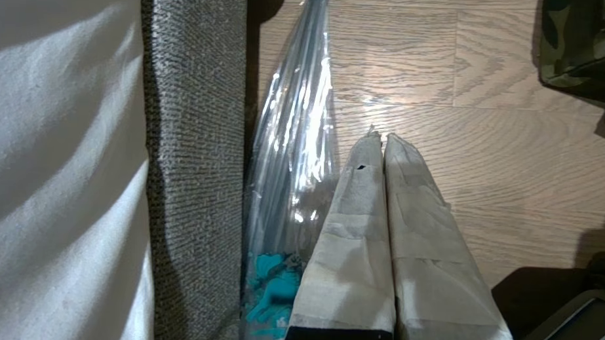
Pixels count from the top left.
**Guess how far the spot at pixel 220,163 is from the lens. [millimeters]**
385 mm

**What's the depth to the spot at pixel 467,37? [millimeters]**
552 mm

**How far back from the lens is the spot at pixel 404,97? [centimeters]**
56.4 cm

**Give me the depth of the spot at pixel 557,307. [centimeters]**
55.2 cm

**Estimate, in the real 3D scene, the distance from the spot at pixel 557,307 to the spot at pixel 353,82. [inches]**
16.5 in

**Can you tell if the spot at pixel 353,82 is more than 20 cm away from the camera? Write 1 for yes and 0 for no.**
1

